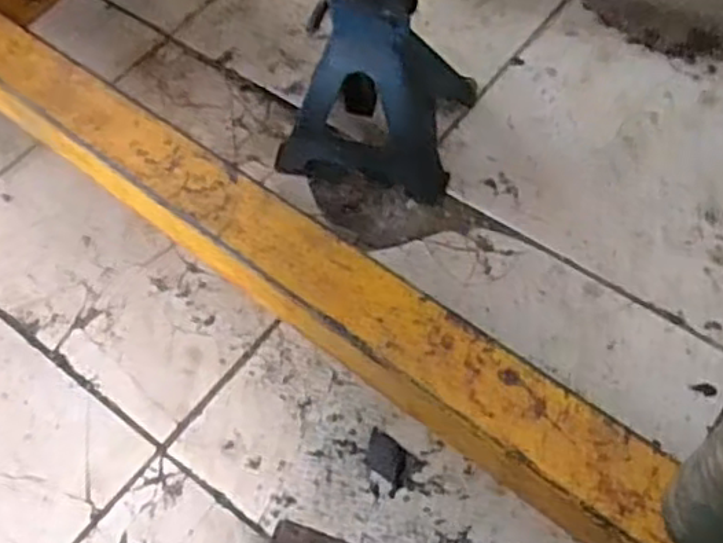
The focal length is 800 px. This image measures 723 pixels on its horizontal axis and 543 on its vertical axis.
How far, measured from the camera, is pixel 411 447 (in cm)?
75.0

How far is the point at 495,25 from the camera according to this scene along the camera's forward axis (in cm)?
97.8

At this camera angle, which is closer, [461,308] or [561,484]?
[561,484]

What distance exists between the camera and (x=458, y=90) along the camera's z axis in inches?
36.97

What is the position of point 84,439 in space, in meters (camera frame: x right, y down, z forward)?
(-0.263, 0.159, 0.770)

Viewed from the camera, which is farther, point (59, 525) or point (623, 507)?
point (59, 525)

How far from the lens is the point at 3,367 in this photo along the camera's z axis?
81.2cm

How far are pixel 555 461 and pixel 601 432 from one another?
0.132 feet

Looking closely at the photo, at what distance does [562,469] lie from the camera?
0.569 meters

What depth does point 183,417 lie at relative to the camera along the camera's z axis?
0.777 meters

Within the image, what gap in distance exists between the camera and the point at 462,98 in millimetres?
937

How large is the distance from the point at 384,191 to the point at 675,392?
14.44 inches

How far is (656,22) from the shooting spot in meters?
0.960

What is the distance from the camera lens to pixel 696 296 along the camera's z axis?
31.85 inches

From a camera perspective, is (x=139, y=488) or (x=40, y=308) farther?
(x=40, y=308)

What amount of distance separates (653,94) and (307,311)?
0.530 metres

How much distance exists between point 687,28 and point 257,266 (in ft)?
2.054

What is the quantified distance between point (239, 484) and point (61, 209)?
0.383 meters

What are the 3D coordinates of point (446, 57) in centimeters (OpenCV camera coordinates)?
(10.1, -25.7, 95.3)

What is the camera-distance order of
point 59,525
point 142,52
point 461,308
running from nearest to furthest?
point 59,525 → point 461,308 → point 142,52

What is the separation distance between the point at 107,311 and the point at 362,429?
0.298 meters

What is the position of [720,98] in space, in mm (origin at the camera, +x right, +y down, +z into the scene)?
(413, -199, 912)

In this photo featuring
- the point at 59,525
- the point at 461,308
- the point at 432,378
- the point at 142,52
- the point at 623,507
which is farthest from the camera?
the point at 142,52
